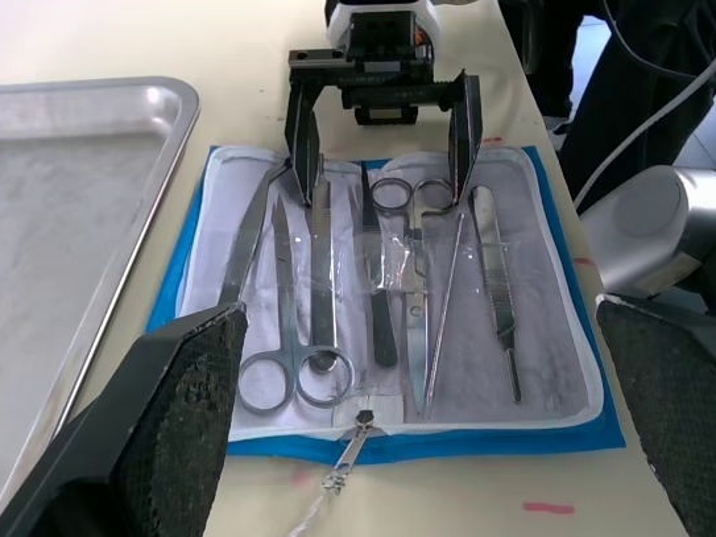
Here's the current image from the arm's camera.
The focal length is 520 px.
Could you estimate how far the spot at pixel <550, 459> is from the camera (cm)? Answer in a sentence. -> Relative to the camera, the spot at pixel <550, 459> sits at a depth of 17.9 cm.
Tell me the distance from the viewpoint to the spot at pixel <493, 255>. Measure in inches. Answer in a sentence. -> The distance between the lens and the spot at pixel <493, 255> is 9.3 in.
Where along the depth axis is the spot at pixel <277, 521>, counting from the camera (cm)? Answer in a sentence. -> Seen from the camera, the spot at pixel <277, 521> lies at a depth of 17.7 cm.
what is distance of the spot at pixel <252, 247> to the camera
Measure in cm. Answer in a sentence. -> The distance between the lens and the spot at pixel <252, 247> is 24.8 cm.
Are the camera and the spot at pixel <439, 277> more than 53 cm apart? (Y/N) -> N
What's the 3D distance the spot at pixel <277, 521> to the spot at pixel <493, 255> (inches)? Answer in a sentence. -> Measured in 3D, the distance from the spot at pixel <277, 521> to the spot at pixel <493, 255> is 5.5 in.
